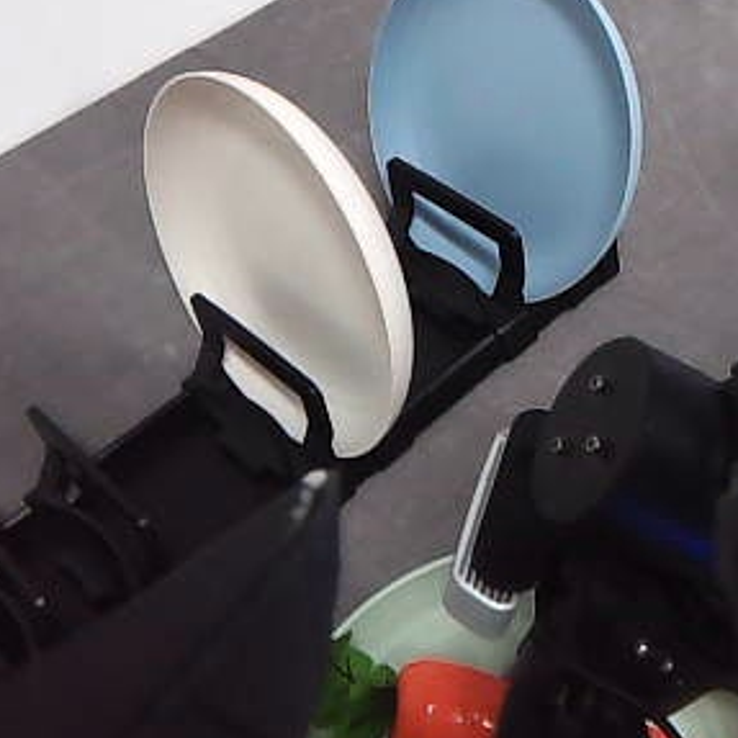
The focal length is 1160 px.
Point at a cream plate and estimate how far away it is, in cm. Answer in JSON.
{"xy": [284, 258], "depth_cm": 59.8}
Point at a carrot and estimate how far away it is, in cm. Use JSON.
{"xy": [453, 713], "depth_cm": 47.7}
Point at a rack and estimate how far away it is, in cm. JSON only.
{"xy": [78, 518], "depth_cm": 57.5}
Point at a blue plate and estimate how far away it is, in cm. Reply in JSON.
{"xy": [510, 106], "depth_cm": 65.1}
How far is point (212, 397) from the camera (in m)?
0.635
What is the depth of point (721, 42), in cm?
84.3
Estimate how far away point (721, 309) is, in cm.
66.4
